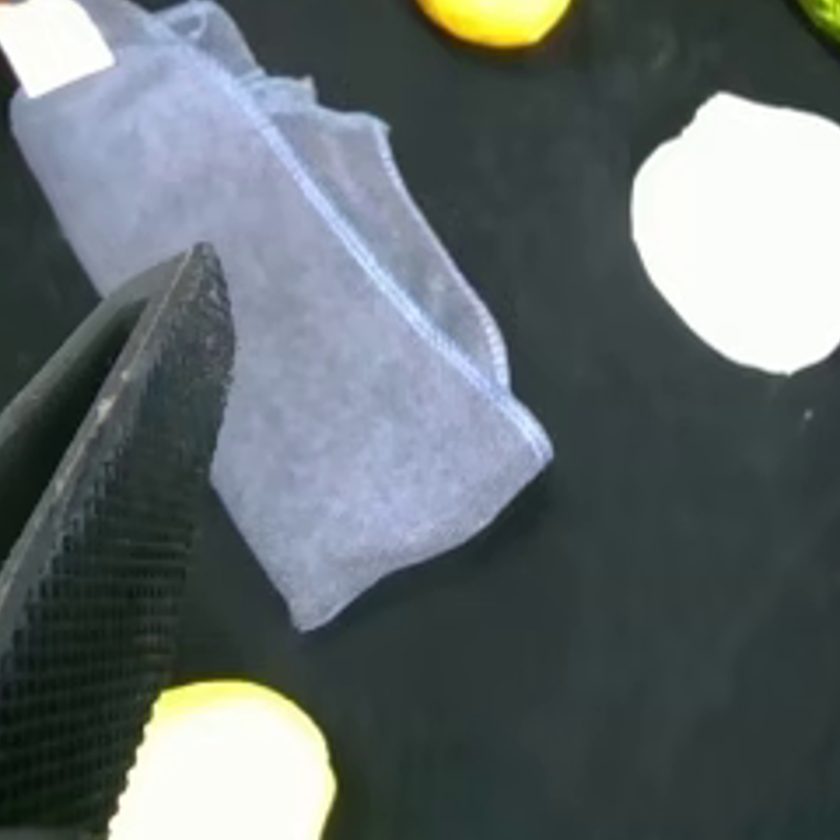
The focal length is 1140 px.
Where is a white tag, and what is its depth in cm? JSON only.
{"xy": [54, 43], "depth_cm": 32.1}
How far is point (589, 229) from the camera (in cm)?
41.7
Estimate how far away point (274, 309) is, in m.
0.324
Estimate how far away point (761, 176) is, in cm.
42.6
